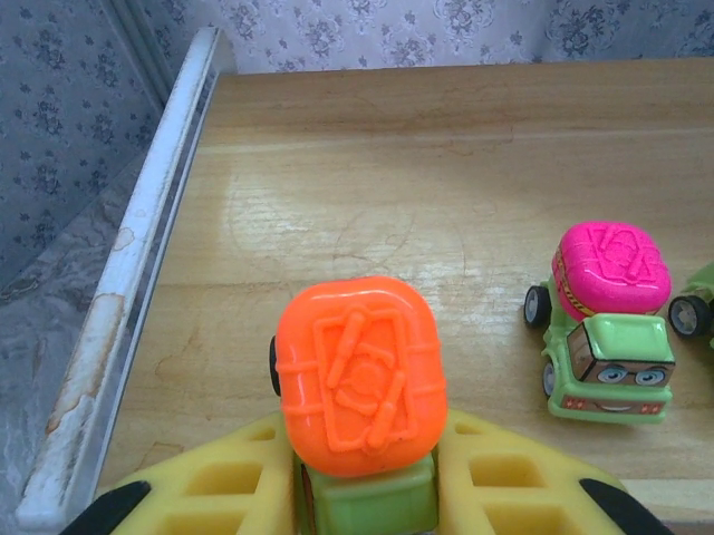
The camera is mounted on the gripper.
closer to viewer pixel x=453, y=22 vs pixel x=69, y=22: pixel x=453, y=22
pixel x=608, y=64 vs pixel x=220, y=443 farther: pixel x=608, y=64
pixel x=644, y=39 camera depth: 15.8 inches
pixel x=453, y=397 range from camera: 5.1 inches
pixel x=134, y=249 z distance from camera: 5.3 inches
measured distance pixel x=644, y=39 to pixel x=134, y=249: 18.7 inches
